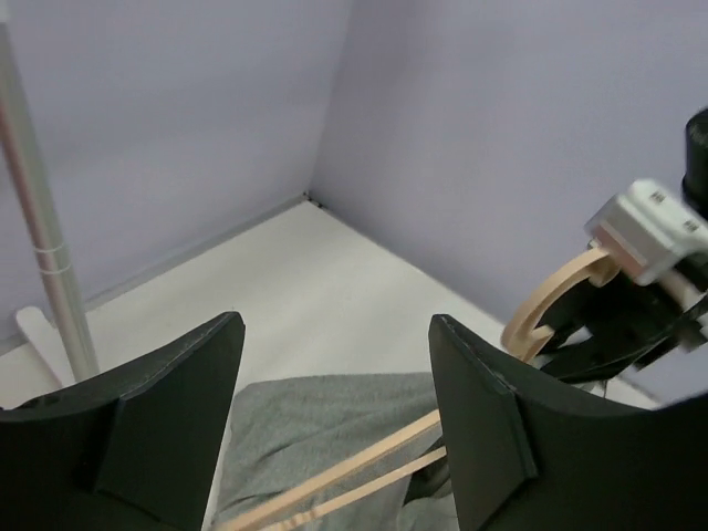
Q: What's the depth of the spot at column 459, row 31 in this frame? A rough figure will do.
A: 69 cm.
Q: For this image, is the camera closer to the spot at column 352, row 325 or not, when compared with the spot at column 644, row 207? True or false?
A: False.
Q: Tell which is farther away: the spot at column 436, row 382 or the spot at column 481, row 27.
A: The spot at column 481, row 27.
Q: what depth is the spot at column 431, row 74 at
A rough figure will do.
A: 75 cm.
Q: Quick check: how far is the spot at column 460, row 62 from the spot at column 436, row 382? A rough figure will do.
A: 71 cm.
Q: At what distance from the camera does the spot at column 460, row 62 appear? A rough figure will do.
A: 71 cm.
